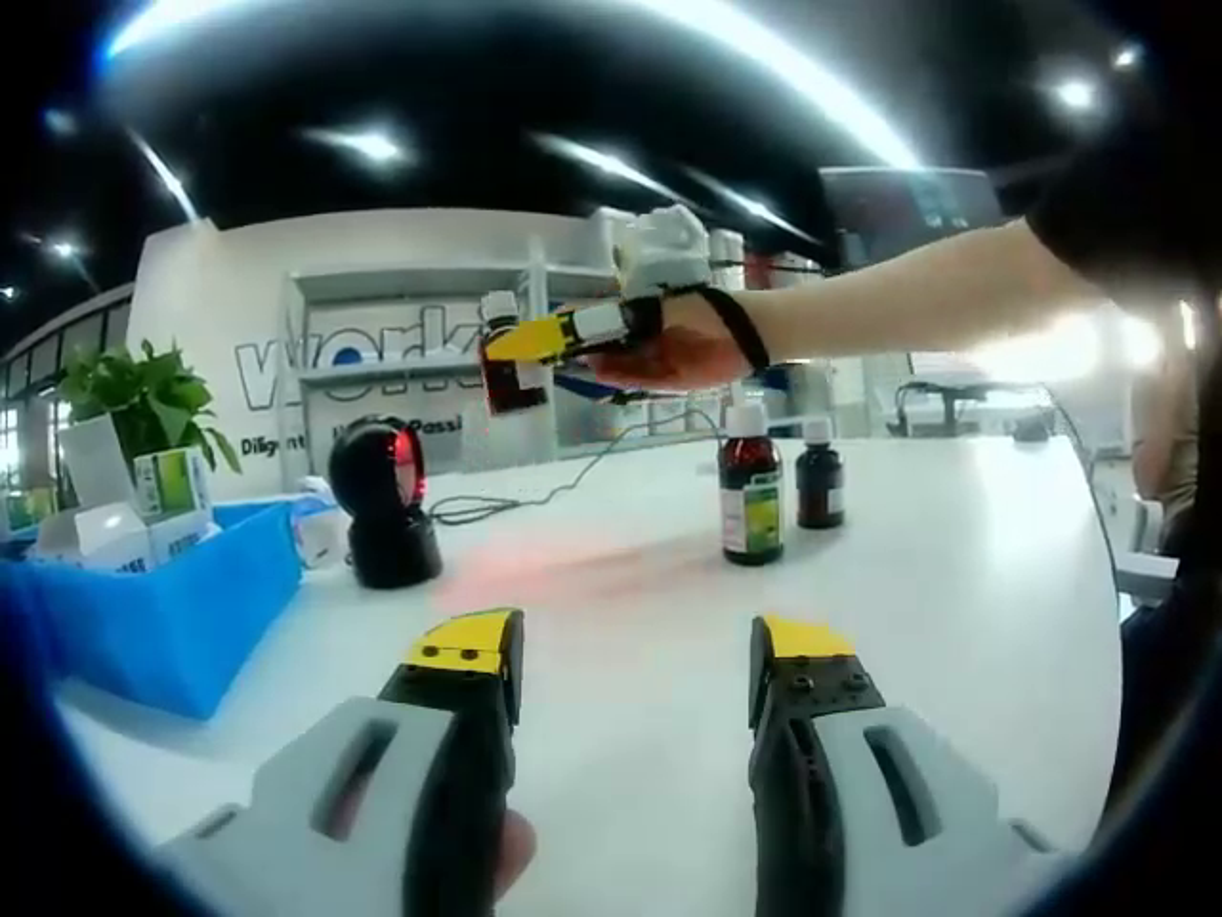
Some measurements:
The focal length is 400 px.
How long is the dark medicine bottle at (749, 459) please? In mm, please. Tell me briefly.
113mm or so.
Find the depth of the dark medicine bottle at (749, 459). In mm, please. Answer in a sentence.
The depth is 268mm.
